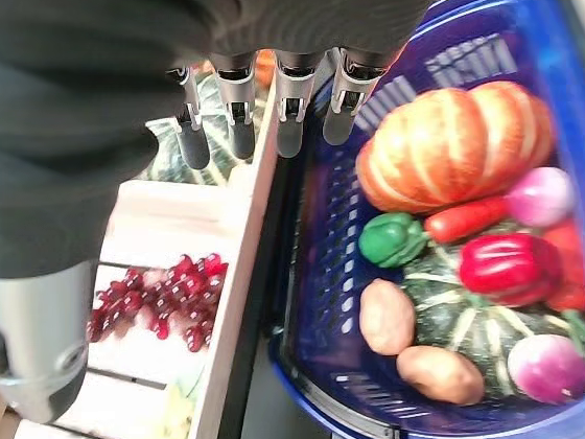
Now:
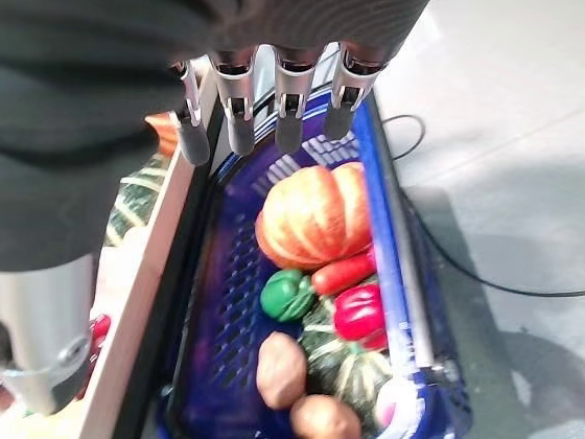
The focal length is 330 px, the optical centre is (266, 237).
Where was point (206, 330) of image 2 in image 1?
[310, 273]
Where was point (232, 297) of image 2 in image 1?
[331, 241]
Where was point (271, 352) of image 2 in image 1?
[375, 299]
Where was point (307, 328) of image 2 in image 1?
[412, 276]
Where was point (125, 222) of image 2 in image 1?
[227, 158]
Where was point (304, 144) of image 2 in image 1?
[424, 62]
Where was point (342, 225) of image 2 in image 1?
[479, 161]
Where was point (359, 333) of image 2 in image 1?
[494, 287]
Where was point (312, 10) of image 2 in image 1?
on the gripper
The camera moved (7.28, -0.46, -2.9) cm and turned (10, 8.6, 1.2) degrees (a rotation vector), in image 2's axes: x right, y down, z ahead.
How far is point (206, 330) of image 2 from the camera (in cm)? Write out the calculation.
Match in image 1: (310, 273)
Lens distortion: small
Without the rotation = (310, 273) rotated by (-10, -8.6, -1.2) degrees = (262, 332)
Disparity in x = 262 - 206 = 56 px
Pixels from centre = 262 - 266 = -4 px
Depth = (focal length · move right - pixels from centre · move ahead) / disparity = (330 · 7.28 - (-4) · (-2.9)) / 56 = (2402.4 - 11.6) / 56 = 2390.8 / 56 = 42.7 cm
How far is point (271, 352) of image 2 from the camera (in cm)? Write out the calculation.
Match in image 1: (375, 299)
Lens distortion: small
Without the rotation = (375, 299) rotated by (-10, -8.6, -1.2) degrees = (328, 356)
Disparity in x = 328 - 271 = 57 px
Pixels from centre = 328 - 266 = 62 px
Depth = (focal length · move right - pixels from centre · move ahead) / disparity = (330 · 7.28 - 62 · (-2.9)) / 57 = (2402.4 - (-179.8)) / 57 = 2582.2 / 57 = 45.3 cm
